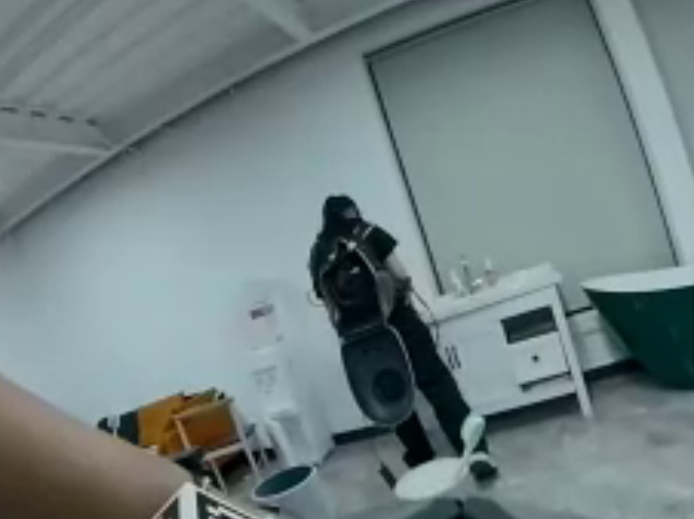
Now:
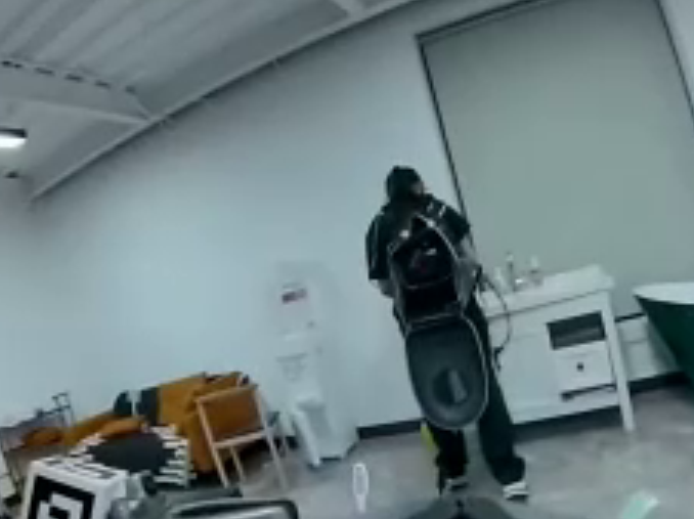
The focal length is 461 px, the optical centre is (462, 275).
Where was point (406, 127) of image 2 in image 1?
[359, 143]
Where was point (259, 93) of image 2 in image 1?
[217, 119]
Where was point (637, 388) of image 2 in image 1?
[592, 376]
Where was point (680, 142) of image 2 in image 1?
[619, 141]
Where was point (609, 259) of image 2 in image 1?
[558, 256]
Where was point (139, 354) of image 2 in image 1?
[115, 378]
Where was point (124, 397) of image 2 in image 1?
[105, 422]
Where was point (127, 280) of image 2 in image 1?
[99, 309]
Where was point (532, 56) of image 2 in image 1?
[475, 69]
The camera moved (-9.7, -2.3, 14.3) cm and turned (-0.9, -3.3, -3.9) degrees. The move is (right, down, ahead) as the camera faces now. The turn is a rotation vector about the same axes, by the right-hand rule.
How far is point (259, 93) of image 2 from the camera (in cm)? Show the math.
In image 1: (217, 119)
Lens distortion: too large to triangulate
Depth ≈ 305.7 cm
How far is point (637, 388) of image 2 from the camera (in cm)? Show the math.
In image 1: (592, 376)
Lens distortion: too large to triangulate
Depth ≈ 266.1 cm
